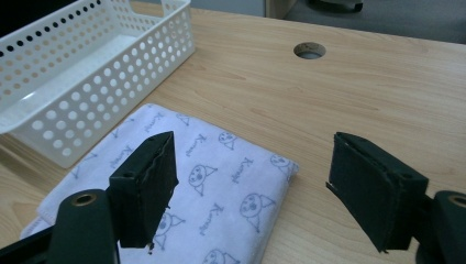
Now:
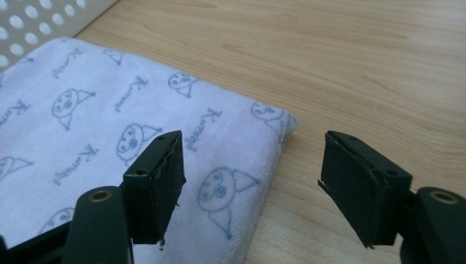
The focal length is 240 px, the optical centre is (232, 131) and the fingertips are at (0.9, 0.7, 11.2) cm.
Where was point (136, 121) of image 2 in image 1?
[201, 163]
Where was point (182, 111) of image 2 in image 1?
[229, 158]
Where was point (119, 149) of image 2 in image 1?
[190, 179]
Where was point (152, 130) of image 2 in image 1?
[211, 169]
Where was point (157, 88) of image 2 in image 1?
[212, 142]
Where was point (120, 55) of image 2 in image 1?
[187, 119]
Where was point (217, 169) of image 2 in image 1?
[251, 194]
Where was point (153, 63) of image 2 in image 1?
[209, 125]
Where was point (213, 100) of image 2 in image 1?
[248, 152]
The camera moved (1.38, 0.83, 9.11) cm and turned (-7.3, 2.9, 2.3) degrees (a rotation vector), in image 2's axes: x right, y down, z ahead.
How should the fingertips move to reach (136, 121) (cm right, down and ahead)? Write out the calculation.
Match in image 1: (201, 163)
Lens distortion: small
With the camera's turn undone = (201, 163) rotated by (7.3, -2.9, -2.3) degrees = (190, 134)
Parallax in x = 190 − 136 = 54 px
Pixels from centre = 190 − 232 = -42 px
Depth = (focal length × move right − pixels from centre × move ahead) ÷ parallax = (240 × 1.38 − (-42) × 9.11) ÷ 54 = (331.2 − (-382.62)) ÷ 54 = 713.82 ÷ 54 = 13.2 cm
Right of the camera = (x − centre x) × depth ÷ focal length = (136 − 232) × 13.2 ÷ 240 = -5.3 cm
Down from the camera = (y − centre y) × depth ÷ focal length = (121 − 131) × 13.2 ÷ 240 = -0.6 cm
From the fingertips = (right, down, depth) − fingertips = (-5.3, -0.6, 13.2) − (0.9, 0.7, 11.2) = (-6.2, -1.3, 2.0) cm
Would closing now pinch that exact spot? no
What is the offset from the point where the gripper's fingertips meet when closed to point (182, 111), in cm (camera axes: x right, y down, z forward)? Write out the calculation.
Match in image 1: (229, 158)
Lens distortion: small
With the camera's turn undone = (229, 158) rotated by (7.3, -2.9, -2.3) degrees = (217, 128)
Parallax in x = 217 − 182 = 35 px
Pixels from centre = 217 − 232 = -15 px
Depth = (focal length × move right − pixels from centre × move ahead) ÷ parallax = (240 × 1.38 − (-15) × 9.11) ÷ 35 = (331.2 − (-136.65)) ÷ 35 = 467.85 ÷ 35 = 13.4 cm
Right of the camera = (x − centre x) × depth ÷ focal length = (182 − 232) × 13.4 ÷ 240 = -2.8 cm
Down from the camera = (y − centre y) × depth ÷ focal length = (111 − 131) × 13.4 ÷ 240 = -1.1 cm
From the fingertips = (right, down, depth) − fingertips = (-2.8, -1.1, 13.4) − (0.9, 0.7, 11.2) = (-3.7, -1.8, 2.2) cm
Would closing now pinch that exact spot? no
